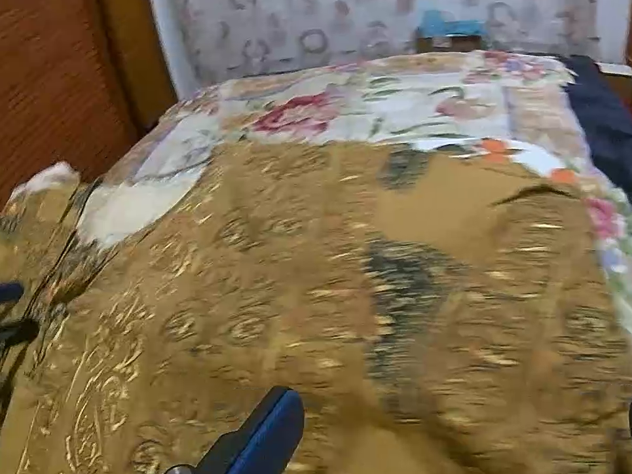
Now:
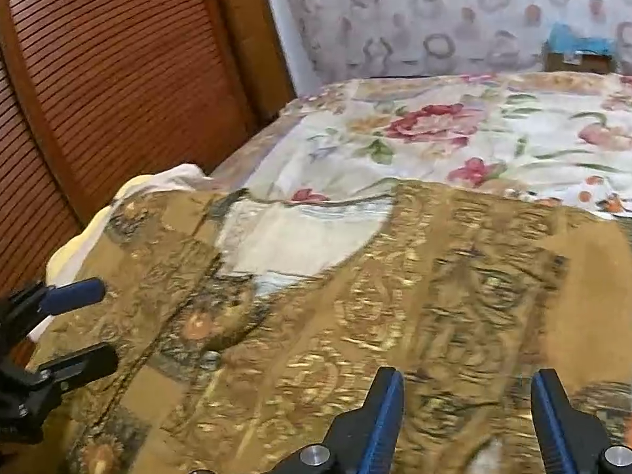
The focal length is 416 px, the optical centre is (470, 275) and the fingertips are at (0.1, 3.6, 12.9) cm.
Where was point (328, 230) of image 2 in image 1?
[157, 195]
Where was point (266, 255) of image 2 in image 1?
[110, 224]
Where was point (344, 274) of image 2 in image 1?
[161, 226]
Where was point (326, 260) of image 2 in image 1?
[151, 218]
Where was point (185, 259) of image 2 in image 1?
[52, 243]
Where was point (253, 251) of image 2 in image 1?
[101, 223]
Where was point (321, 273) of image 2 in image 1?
[145, 228]
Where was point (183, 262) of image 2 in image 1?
[50, 246]
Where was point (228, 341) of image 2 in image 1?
[72, 293]
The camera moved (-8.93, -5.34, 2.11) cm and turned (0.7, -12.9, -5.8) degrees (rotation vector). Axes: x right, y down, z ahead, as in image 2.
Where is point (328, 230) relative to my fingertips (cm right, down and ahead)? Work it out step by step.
In image 1: (157, 195)
Lens distortion: too large to triangulate
Depth ≈ 27.0 cm
Right of the camera ≈ -9.7 cm
Down from the camera ≈ -3.0 cm
From the fingertips = (right, down, depth) - fingertips = (-9.7, -3.0, 27.0) - (0.1, 3.6, 12.9) = (-9.8, -6.6, 14.1) cm
Would closing now pinch that exact spot? no
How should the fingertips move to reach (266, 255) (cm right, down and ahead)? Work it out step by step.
In image 1: (110, 224)
Lens distortion: too large to triangulate
Depth ≈ 26.1 cm
Right of the camera ≈ -14.0 cm
Down from the camera ≈ -1.4 cm
From the fingertips = (right, down, depth) - fingertips = (-14.0, -1.4, 26.1) - (0.1, 3.6, 12.9) = (-14.1, -5.0, 13.2) cm
Would closing now pinch that exact spot? no
